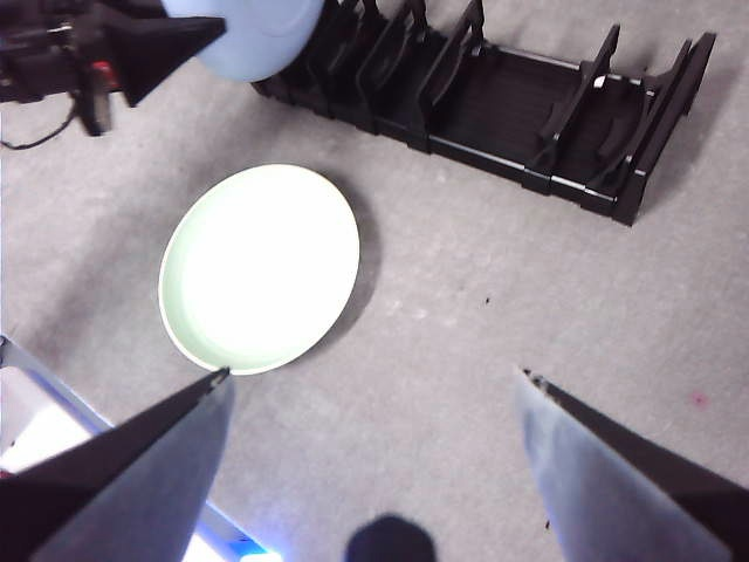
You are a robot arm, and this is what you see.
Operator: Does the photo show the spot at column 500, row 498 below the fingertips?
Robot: Yes.
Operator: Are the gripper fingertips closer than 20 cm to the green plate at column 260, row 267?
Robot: No.
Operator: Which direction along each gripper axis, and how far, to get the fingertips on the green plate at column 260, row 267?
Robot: Left 11.6 cm; down 9.8 cm; forward 35.5 cm.
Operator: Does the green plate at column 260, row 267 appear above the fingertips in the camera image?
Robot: Yes.
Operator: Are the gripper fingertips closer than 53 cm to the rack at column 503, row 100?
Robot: Yes.
